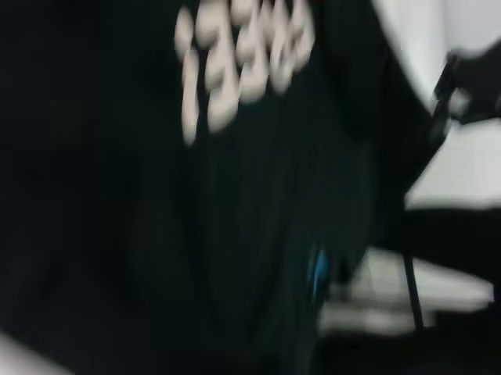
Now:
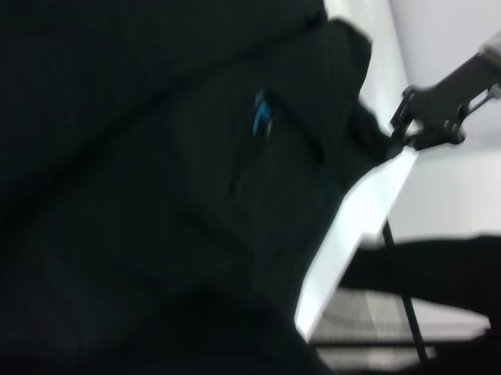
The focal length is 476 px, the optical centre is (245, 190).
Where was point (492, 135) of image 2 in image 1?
out of view
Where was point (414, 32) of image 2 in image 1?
out of view
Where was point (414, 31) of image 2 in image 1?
out of view
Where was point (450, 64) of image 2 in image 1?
out of view
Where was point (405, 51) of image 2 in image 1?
out of view
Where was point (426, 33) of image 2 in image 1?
out of view
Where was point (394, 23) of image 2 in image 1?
out of view
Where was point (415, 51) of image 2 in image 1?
out of view
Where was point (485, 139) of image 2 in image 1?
out of view
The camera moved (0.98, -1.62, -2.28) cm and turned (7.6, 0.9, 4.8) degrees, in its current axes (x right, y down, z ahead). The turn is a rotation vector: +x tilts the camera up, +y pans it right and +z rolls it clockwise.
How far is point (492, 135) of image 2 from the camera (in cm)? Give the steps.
In image 1: out of view, so can't triangulate
Estimated depth ≈ 85.1 cm
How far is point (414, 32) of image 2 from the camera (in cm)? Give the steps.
In image 1: out of view, so can't triangulate
Estimated depth ≈ 82.3 cm
